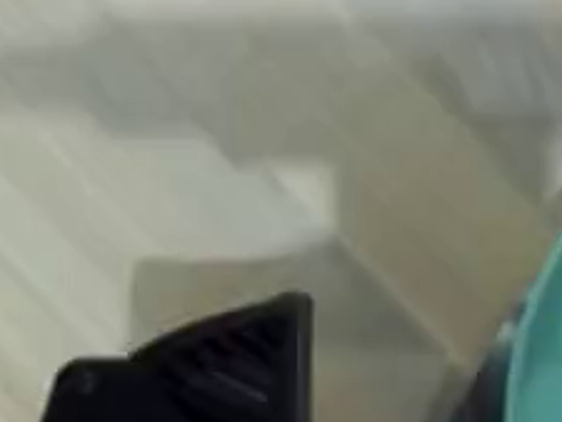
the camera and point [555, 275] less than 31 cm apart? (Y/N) Y.
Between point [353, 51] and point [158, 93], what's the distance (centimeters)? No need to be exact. Approximately 6 cm.
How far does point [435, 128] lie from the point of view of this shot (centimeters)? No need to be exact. Approximately 25 cm.
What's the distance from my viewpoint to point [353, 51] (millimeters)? Approximately 255 mm.
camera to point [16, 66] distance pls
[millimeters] Approximately 259 mm.
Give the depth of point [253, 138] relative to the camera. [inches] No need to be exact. Approximately 10 in.
